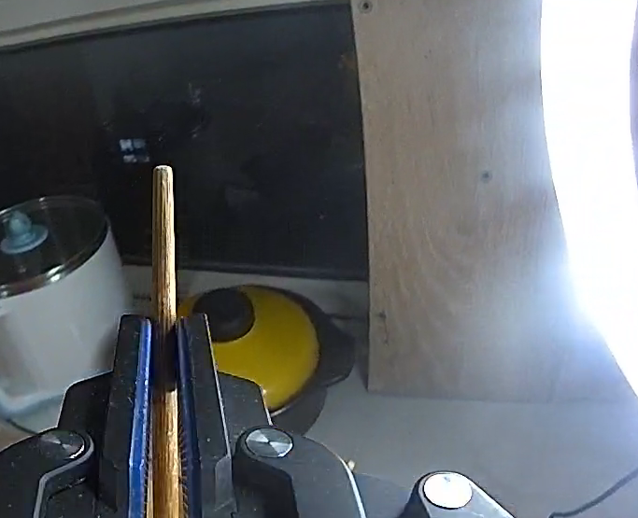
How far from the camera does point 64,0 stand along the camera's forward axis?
1.386ft

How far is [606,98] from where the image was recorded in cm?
15.5

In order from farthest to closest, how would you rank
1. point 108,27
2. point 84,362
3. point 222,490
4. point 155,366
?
point 84,362 → point 108,27 → point 155,366 → point 222,490

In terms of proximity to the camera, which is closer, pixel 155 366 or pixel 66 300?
pixel 155 366

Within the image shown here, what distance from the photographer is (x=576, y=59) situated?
15.5cm

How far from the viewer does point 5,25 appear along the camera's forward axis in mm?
446

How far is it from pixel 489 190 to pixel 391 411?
0.210m

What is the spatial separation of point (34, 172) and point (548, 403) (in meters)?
0.620

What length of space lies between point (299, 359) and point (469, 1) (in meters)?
0.286

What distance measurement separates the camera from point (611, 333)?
19.4 cm

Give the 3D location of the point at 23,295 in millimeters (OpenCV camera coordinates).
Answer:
(-245, 36, 439)

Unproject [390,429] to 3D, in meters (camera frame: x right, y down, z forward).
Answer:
(0.067, 0.146, 0.480)

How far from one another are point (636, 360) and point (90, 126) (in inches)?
22.06

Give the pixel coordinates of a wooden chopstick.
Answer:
(164, 273)

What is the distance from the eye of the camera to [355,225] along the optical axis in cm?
57.7

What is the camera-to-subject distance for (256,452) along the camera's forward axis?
0.081 meters

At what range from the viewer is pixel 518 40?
34.9 centimetres

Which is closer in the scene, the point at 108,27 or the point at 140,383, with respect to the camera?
the point at 140,383
